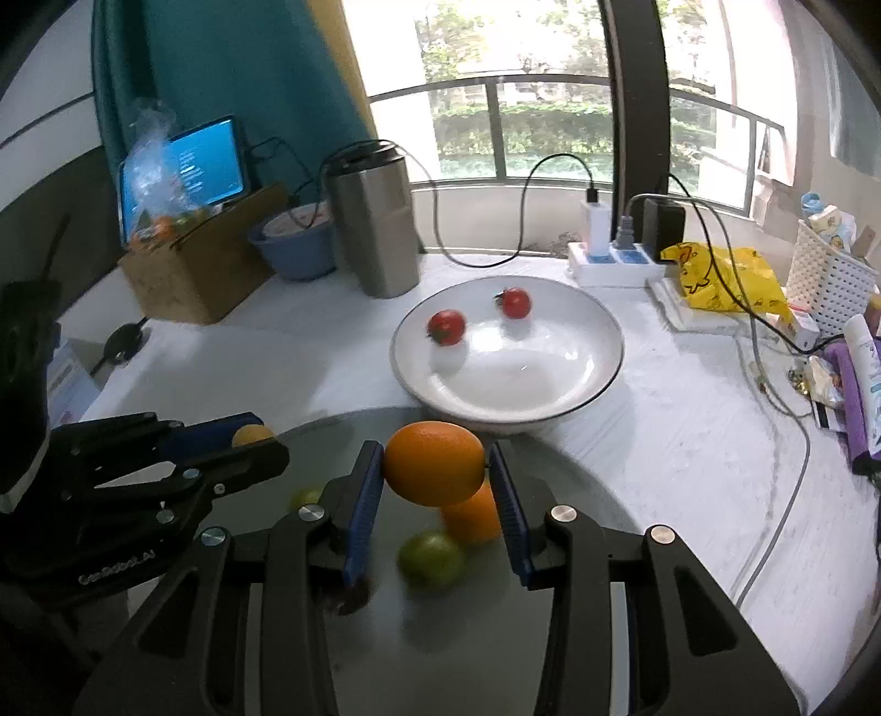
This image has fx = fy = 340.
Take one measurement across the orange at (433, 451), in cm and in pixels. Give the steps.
Physical size ~ 3.0 cm
Endpoints: (432, 506), (435, 421)
Size in pixels = sqrt((435 - 432)**2 + (506 - 421)**2) = 85 px
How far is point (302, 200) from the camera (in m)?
0.524
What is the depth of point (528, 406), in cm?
22.2
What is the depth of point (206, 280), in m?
0.365
